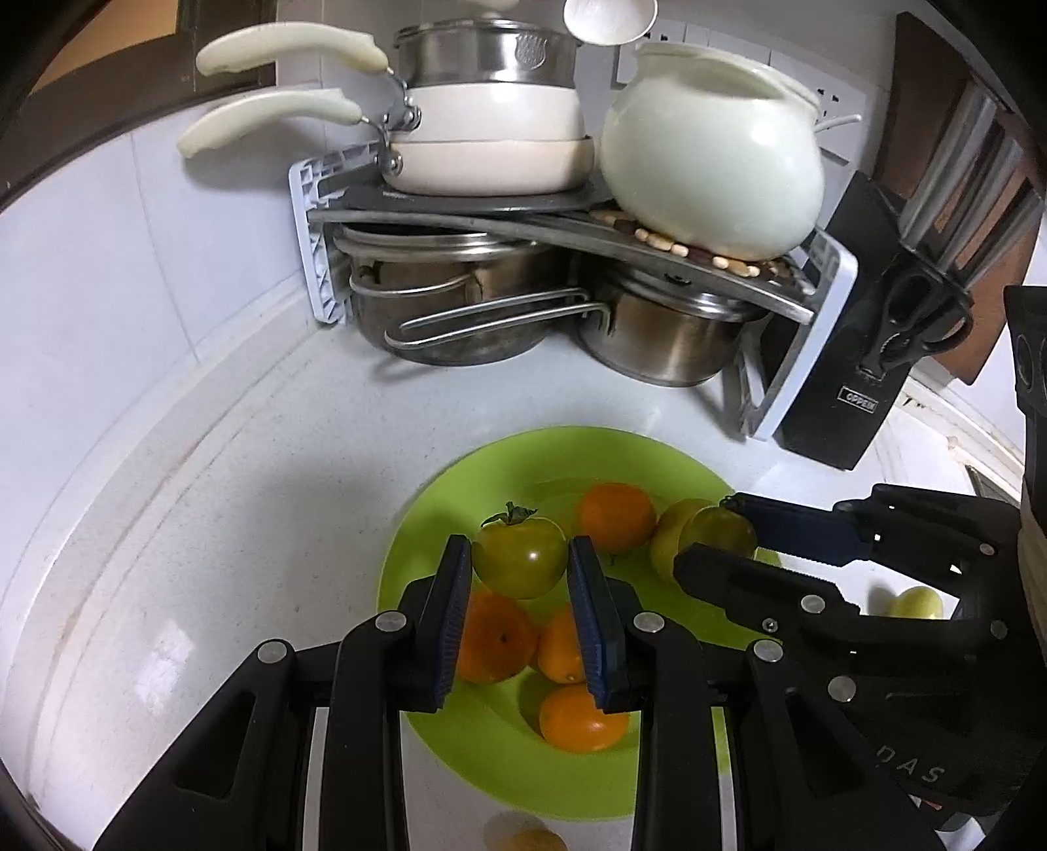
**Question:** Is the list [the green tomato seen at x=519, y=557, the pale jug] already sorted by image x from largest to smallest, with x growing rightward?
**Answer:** no

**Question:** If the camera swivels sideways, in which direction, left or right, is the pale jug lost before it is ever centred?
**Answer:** left

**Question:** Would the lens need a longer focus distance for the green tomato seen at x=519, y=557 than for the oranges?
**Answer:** no

